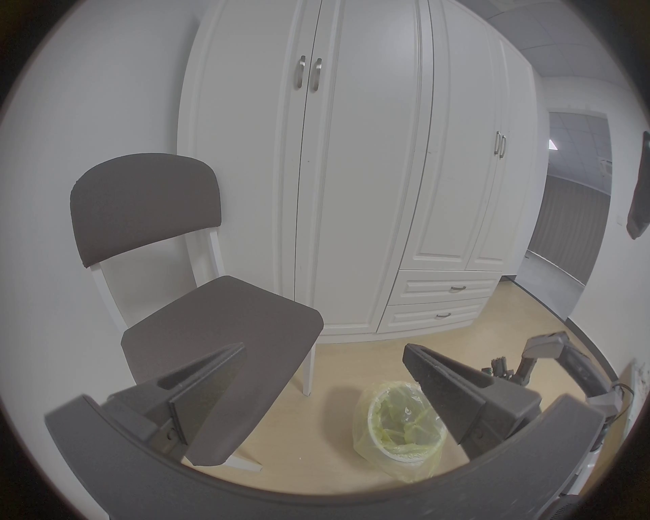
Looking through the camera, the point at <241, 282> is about 0.50 m away.
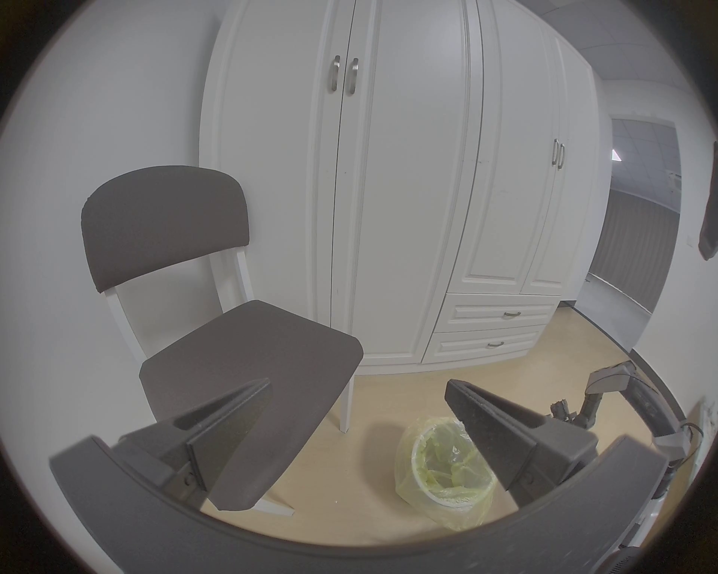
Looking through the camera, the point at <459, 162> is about 0.45 m away.
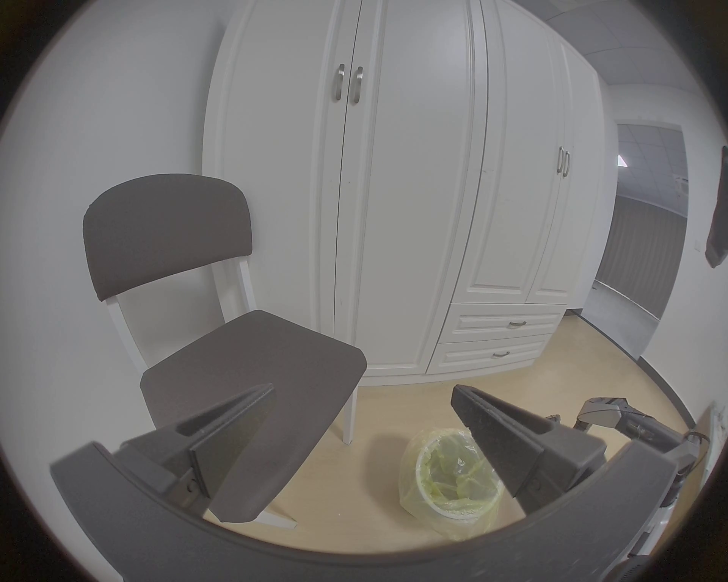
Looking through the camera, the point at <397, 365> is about 0.77 m away.
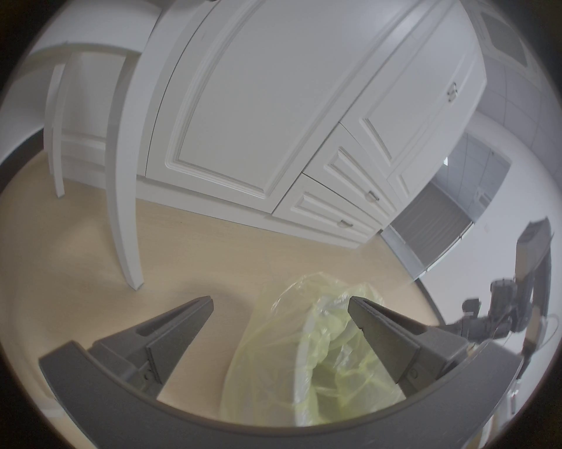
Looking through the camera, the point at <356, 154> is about 0.44 m away.
